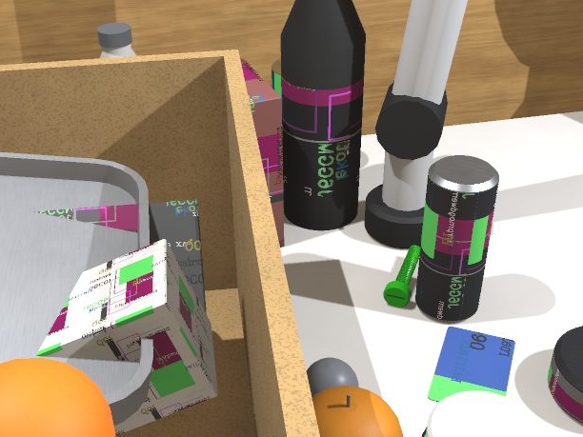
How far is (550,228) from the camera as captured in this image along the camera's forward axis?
30.18 inches

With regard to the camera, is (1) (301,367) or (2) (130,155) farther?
(2) (130,155)

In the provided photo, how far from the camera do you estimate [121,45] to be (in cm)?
68.5

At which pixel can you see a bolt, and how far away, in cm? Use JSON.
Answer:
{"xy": [399, 288], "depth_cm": 65.6}

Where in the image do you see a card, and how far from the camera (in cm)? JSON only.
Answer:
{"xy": [472, 364], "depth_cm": 61.0}

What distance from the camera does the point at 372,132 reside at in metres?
1.03

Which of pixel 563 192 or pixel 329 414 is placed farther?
pixel 563 192

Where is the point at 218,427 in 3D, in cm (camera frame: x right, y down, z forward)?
(-5.2, 15.0, 55.5)

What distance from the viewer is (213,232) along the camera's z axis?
0.65 meters

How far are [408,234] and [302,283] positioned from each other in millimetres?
111

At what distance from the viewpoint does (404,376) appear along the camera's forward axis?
23.63 inches

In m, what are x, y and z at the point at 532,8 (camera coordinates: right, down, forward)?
(0.300, -0.262, 0.977)

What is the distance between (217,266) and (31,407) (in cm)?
37.6

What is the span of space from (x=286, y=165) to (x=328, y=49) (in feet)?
0.43

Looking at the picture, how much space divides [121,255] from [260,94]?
0.754 feet

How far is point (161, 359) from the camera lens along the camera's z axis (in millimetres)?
421

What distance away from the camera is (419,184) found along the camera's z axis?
716 millimetres

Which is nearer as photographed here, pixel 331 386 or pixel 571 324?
pixel 331 386

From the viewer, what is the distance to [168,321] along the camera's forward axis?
1.346 feet
